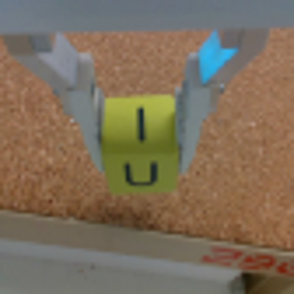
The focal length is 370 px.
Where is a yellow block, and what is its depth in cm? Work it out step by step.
Pixel: (141, 152)
Opposite edges: (103, 143), (176, 143)
Size in the image = 176 - 103 = 73 px
Physical size ≈ 3.6 cm
Distance = focal length · physical size / size in the image = 370 · 3.6 / 73 = 18.2 cm
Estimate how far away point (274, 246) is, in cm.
25.0
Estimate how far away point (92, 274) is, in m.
0.321
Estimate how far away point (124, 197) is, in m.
0.246
